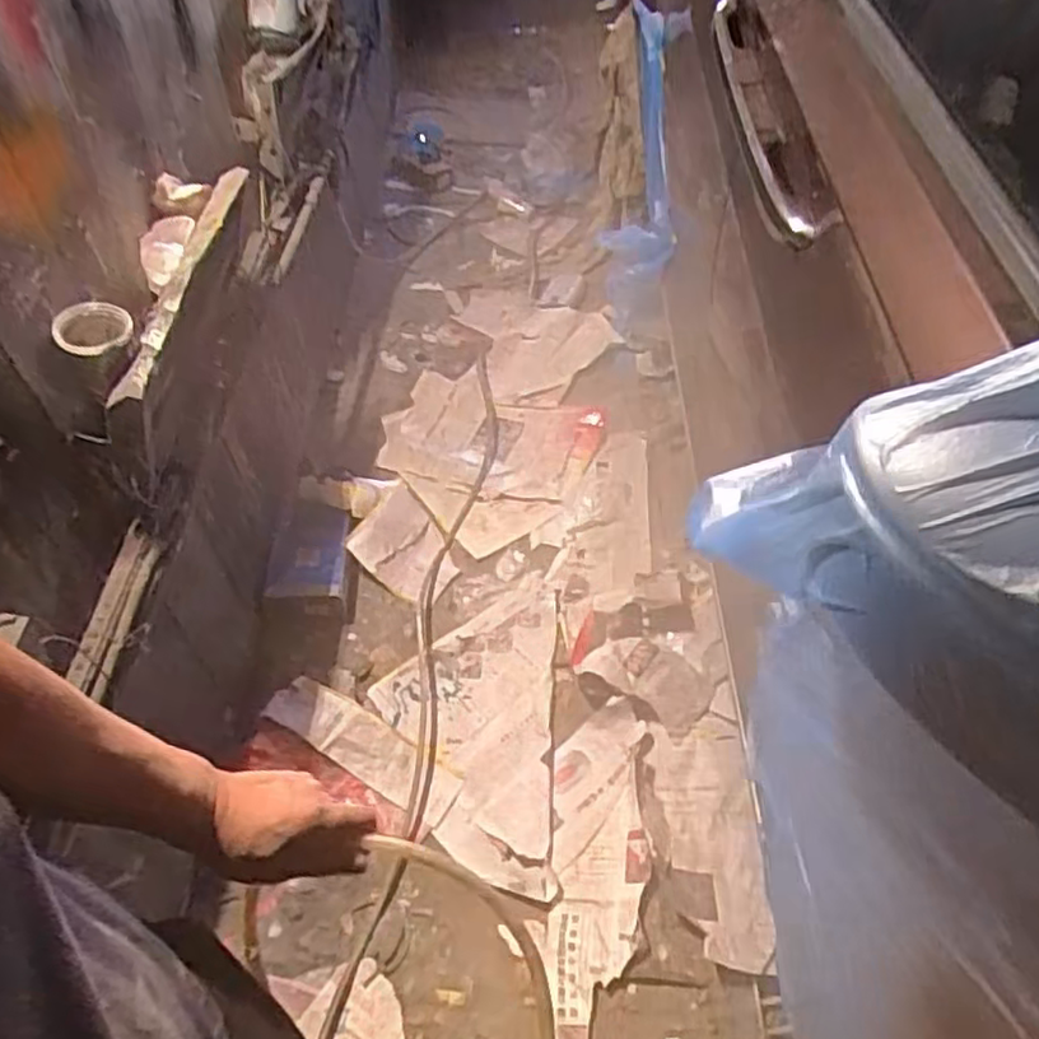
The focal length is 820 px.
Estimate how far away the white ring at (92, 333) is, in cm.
109.2
